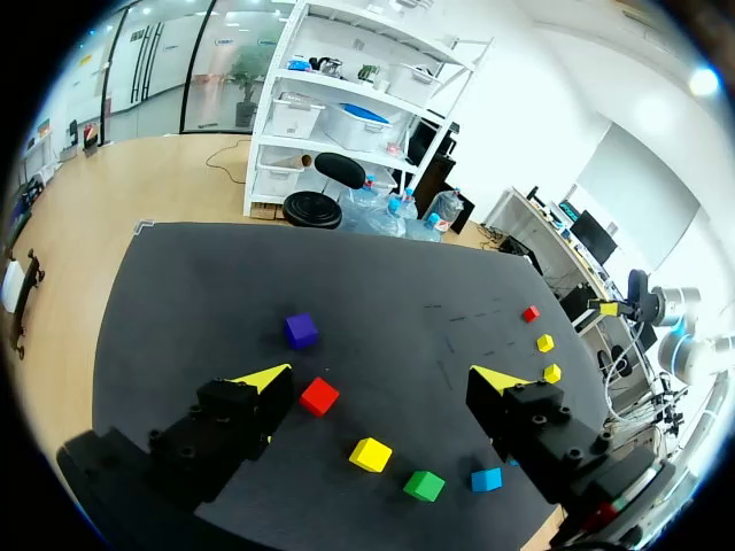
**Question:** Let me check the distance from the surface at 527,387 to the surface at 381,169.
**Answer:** 1.90 m

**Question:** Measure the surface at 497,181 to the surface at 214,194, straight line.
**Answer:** 2.81 m

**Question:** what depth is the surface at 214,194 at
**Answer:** 1.39 m

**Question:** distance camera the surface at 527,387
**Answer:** 0.07 m

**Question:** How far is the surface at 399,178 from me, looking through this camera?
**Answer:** 1.83 m

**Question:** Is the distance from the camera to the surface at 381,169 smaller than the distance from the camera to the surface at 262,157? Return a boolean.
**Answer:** false

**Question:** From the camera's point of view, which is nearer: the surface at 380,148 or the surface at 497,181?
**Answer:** the surface at 380,148

